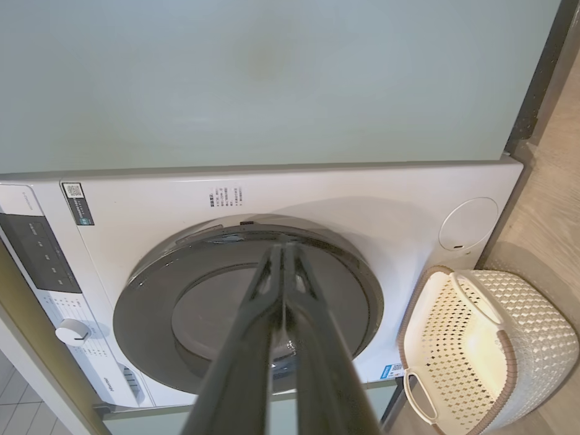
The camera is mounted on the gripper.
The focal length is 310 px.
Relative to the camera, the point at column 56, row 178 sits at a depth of 0.364 metres.
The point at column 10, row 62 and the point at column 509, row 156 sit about 0.679 metres from each other.
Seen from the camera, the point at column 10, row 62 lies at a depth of 0.290 metres.
